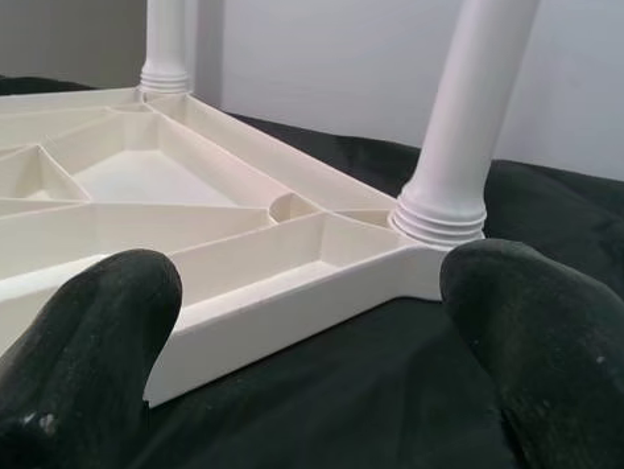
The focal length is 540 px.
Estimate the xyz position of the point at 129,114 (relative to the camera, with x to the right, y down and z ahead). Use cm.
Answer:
(-15.4, -10.1, 43.4)

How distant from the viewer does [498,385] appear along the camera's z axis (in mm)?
87

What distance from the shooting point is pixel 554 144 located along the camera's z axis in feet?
1.525

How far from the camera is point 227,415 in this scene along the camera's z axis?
191mm

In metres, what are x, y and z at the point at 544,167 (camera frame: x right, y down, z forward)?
(0.192, -0.056, 0.454)

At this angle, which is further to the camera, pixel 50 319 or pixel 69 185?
pixel 69 185

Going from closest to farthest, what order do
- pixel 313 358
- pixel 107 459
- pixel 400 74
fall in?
pixel 107 459 → pixel 313 358 → pixel 400 74

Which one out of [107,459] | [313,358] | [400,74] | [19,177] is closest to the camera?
[107,459]

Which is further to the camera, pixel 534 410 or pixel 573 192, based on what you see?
pixel 573 192

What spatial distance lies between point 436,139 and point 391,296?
0.083 m

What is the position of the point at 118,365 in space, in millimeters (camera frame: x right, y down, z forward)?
(-26, 18, 70)

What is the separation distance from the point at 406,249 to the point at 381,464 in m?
0.114

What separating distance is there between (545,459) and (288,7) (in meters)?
0.484

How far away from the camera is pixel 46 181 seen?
32.3 cm

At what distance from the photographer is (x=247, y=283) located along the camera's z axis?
260 millimetres

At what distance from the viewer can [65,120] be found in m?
0.426

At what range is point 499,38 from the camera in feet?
0.813

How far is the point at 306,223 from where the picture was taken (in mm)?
270

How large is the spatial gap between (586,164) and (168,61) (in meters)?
0.385

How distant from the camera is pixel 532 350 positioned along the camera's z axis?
7.6 centimetres

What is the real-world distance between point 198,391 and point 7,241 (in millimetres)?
118

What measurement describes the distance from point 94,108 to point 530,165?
378 mm

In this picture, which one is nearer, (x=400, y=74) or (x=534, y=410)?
(x=534, y=410)
